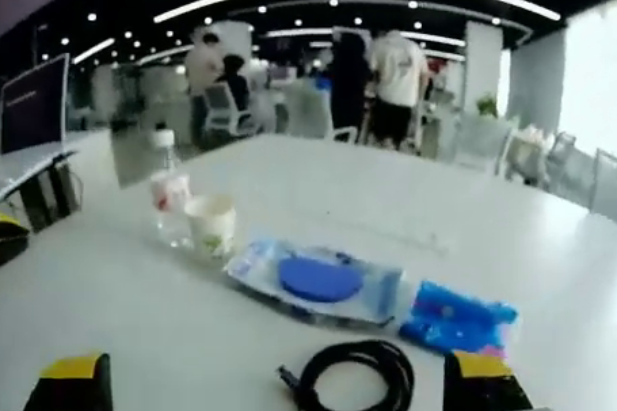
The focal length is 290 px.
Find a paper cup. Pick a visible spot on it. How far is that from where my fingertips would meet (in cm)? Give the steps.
Where the fingertips would meet: at (299, 350), depth ≈ 12.8 cm
Paper cup: at (210, 213), depth ≈ 38.7 cm
Forward = object depth − fingertip depth = 38.7 − 12.8 = 25.9 cm
Right of the fingertips ≈ -9.9 cm
Down from the fingertips ≈ -8.1 cm
Straight-line distance = √(forward² + right² + down²) = √(25.9² + (-9.9)² + (-8.1)²) = 28.9 cm
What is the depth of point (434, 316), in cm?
27.0
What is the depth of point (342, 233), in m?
0.461
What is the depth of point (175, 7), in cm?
338.5
